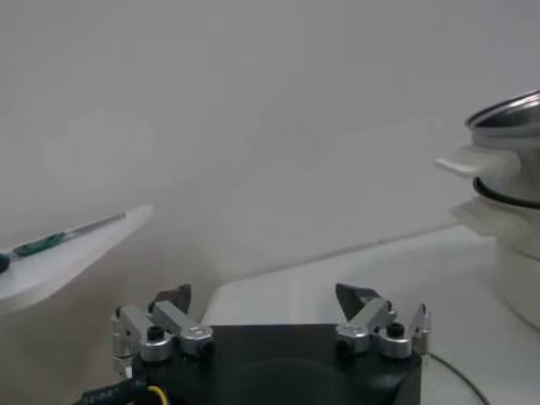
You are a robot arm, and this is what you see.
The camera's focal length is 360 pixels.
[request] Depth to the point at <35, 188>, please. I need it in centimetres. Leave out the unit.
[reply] 69.0
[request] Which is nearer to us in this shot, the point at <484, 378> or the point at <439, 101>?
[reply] point at <484, 378>
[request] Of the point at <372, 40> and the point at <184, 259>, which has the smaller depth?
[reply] point at <372, 40>
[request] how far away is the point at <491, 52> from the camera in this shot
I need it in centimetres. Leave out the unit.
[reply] 62.0
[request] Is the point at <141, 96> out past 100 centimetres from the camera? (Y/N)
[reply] N
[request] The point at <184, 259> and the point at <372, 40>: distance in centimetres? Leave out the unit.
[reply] 53.2
